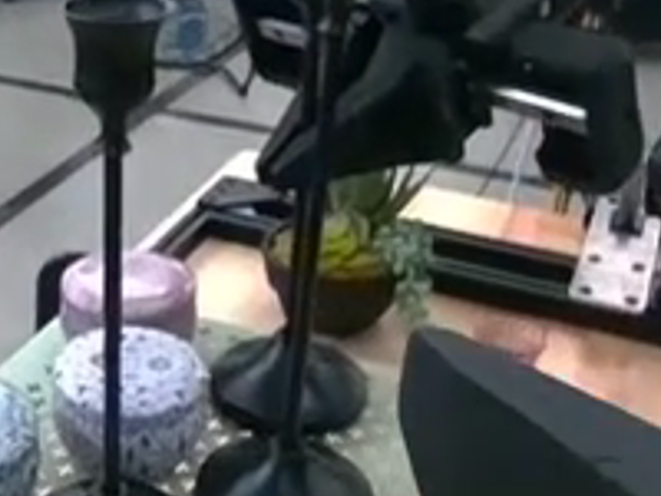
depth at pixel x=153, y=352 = 44.0cm
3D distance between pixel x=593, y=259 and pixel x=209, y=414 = 41.4cm
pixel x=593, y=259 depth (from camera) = 81.1cm
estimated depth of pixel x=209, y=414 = 47.4cm
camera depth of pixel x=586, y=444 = 8.5cm
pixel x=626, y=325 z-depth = 73.7cm
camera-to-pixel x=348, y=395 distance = 45.9cm
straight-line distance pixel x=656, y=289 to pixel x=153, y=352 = 41.6cm
